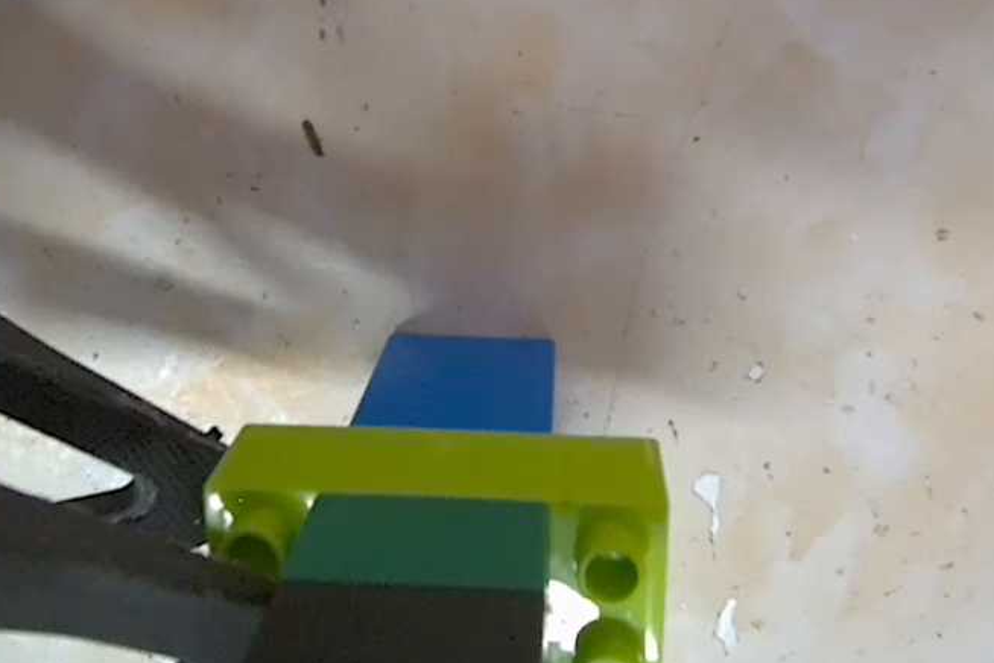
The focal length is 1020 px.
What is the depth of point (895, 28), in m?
0.18
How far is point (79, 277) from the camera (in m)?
0.20
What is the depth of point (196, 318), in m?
0.20
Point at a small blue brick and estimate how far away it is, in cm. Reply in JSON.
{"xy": [456, 385], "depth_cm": 17.8}
